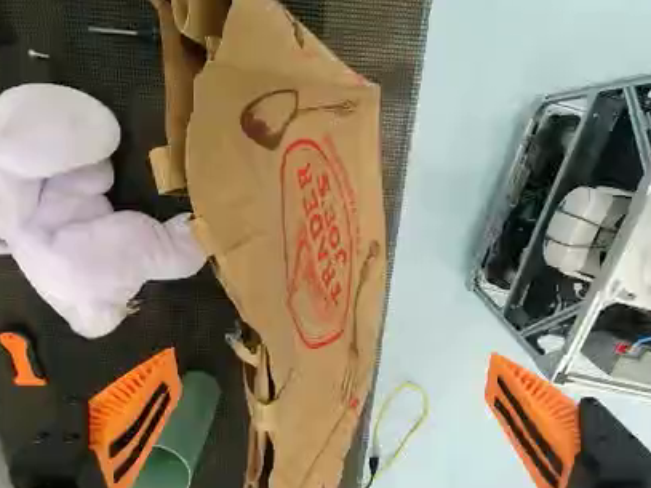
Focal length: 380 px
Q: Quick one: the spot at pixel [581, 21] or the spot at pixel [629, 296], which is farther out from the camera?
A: the spot at pixel [581, 21]
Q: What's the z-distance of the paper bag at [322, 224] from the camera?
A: 36.3 centimetres
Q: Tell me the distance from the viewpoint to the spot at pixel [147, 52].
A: 47.3 centimetres
